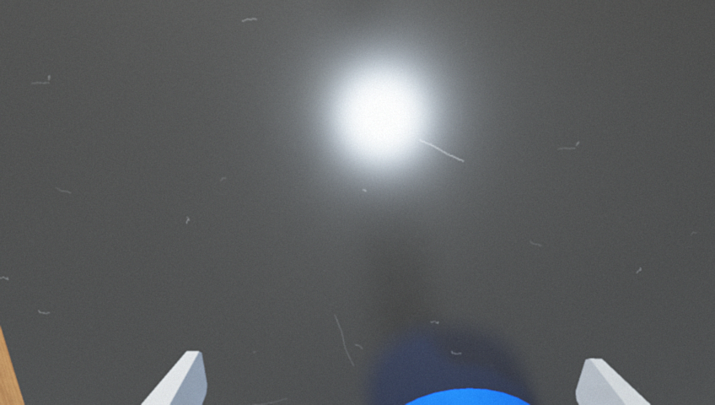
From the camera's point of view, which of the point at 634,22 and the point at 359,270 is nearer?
the point at 634,22

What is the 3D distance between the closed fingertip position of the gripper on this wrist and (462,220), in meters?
0.09

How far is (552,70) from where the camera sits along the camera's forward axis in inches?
5.77

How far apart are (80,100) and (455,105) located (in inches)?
5.56

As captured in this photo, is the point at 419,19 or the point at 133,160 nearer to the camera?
the point at 419,19

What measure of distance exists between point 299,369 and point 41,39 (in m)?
0.18

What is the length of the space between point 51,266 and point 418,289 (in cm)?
16.7

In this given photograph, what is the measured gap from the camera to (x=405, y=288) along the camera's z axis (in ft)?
0.61

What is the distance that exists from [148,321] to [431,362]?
14.1 cm

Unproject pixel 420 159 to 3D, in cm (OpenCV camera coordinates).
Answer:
(2.5, -1.7, 16.1)

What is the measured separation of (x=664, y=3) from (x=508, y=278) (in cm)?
11.8

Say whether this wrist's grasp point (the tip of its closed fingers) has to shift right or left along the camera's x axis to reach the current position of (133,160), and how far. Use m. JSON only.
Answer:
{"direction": "left", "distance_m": 0.099}

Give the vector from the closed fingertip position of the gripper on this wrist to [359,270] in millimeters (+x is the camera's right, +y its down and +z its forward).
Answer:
(-8, -13, 79)

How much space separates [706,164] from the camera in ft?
0.53

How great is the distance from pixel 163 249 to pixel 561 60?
0.582 feet

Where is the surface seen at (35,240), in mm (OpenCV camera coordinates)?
(-141, 16, 177)

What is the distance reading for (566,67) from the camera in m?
0.15

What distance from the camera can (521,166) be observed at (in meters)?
0.16

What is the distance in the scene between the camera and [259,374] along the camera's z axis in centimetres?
20.9

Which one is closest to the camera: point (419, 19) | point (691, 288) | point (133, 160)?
point (419, 19)

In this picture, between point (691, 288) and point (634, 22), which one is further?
point (691, 288)

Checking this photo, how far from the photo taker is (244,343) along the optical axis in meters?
0.20

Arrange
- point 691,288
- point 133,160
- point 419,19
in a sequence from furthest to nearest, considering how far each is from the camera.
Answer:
point 691,288, point 133,160, point 419,19

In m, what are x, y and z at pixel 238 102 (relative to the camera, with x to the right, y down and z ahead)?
(-0.045, -0.038, 0.152)

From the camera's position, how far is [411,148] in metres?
0.16

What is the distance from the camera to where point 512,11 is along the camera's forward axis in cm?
13.9
